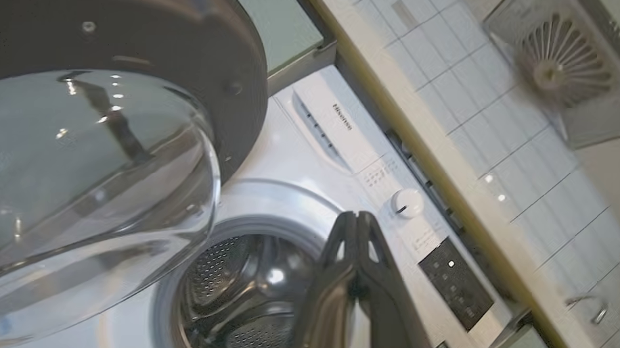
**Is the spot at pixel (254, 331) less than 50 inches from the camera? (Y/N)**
Y

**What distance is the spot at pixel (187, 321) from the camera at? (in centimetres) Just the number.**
57.3

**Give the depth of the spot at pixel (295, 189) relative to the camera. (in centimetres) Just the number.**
56.6

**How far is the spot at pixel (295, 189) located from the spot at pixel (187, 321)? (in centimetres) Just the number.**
28.0

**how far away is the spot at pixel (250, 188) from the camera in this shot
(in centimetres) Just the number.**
57.5

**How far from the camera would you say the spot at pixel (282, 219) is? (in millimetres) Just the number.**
568

